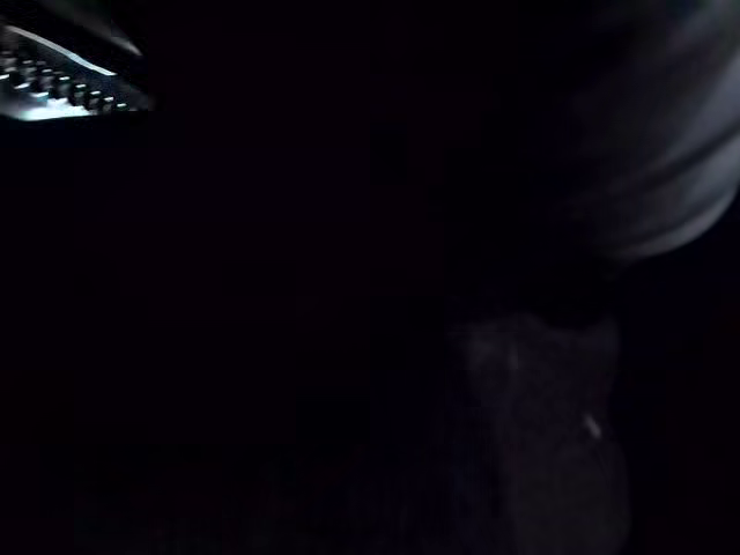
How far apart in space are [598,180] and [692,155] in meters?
0.032

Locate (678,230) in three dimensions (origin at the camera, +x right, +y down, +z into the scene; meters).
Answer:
(0.075, -0.014, 0.087)

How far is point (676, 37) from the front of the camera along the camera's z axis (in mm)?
67

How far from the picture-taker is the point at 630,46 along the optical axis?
0.064 metres

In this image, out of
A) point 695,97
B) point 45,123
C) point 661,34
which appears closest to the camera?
point 661,34

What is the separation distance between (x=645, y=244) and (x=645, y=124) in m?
0.030

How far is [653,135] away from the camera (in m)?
0.072

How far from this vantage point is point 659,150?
2.92 inches

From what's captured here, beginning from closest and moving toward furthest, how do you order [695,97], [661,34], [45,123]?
[661,34], [695,97], [45,123]

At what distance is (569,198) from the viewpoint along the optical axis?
83 mm

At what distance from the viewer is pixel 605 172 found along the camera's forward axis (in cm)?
7.6

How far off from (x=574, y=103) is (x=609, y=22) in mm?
13

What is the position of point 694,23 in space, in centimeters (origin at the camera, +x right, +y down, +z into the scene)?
(7.6, -6.4, 8.2)

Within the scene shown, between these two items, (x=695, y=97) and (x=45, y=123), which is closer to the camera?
(x=695, y=97)

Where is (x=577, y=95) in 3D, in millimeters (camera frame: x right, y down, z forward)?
(40, -38, 69)

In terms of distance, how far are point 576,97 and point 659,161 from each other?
25 millimetres

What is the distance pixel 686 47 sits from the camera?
0.073 m

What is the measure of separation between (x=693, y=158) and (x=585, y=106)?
0.042 meters

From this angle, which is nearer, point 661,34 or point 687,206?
point 661,34

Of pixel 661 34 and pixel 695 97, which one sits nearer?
pixel 661 34

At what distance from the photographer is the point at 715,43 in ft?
0.286

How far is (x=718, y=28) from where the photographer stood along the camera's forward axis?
0.277 ft
